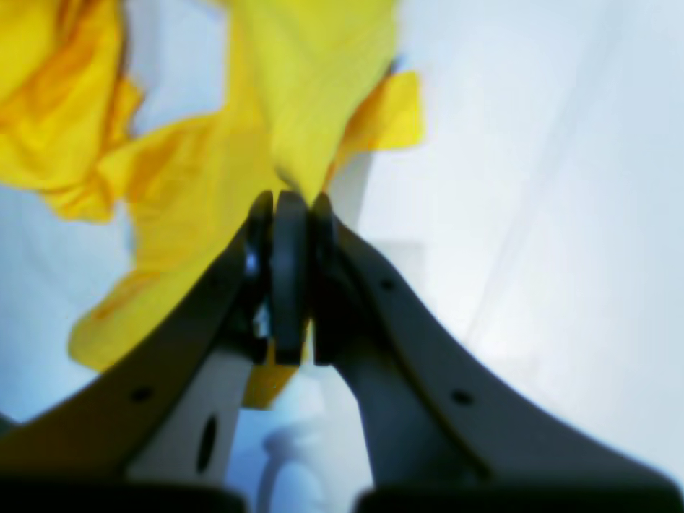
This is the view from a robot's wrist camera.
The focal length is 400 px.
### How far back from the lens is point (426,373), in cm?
6.4 centimeters

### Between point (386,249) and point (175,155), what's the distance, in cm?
13.2 centimeters

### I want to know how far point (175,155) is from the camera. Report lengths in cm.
21.8 centimeters

